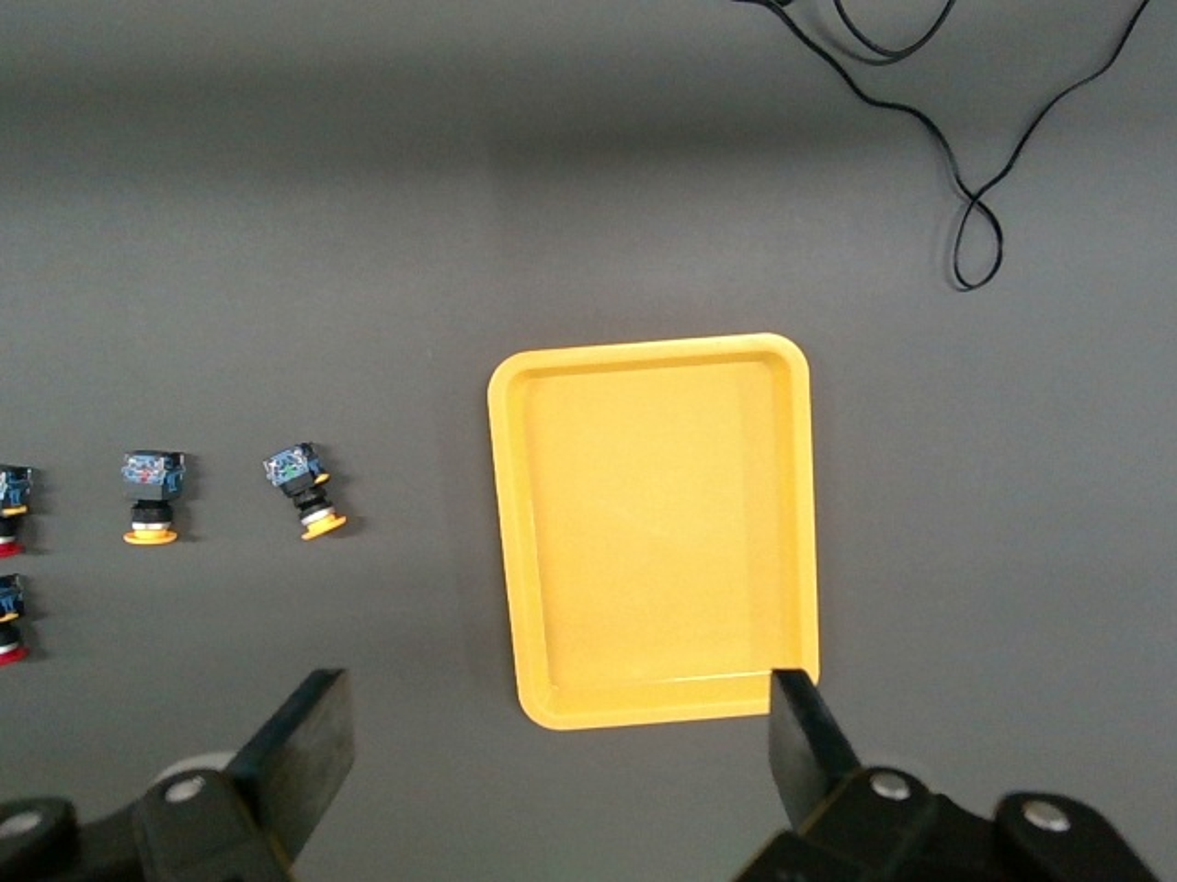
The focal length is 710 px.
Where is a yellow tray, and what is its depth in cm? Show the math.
Position in the image: (653, 535)
Opposite edges: (645, 342), (674, 721)
Apparent size = sqrt((674 - 645)^2 + (721 - 342)^2) = 380 px
True size: about 33.5 cm
Depth = focal length * true size / apparent size = 710 * 33.5 / 380 = 62.6 cm
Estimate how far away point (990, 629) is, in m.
0.647
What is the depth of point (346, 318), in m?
0.609
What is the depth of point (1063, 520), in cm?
63.3
